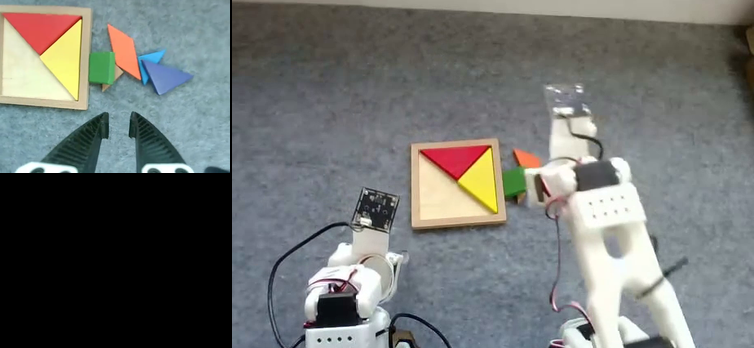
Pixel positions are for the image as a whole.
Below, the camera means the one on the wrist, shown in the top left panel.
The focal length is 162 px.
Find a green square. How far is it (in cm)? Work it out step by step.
Position in the image: (102, 67)
Edges: (101, 83), (102, 51)
Apparent size = sqrt((102 - 101)^2 + (83 - 51)^2) = 32 px
True size: about 3.6 cm
Depth = focal length * true size / apparent size = 162 * 3.6 / 32 = 18.2 cm
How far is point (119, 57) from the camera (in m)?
0.195
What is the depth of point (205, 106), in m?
0.202
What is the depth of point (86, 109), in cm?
20.4
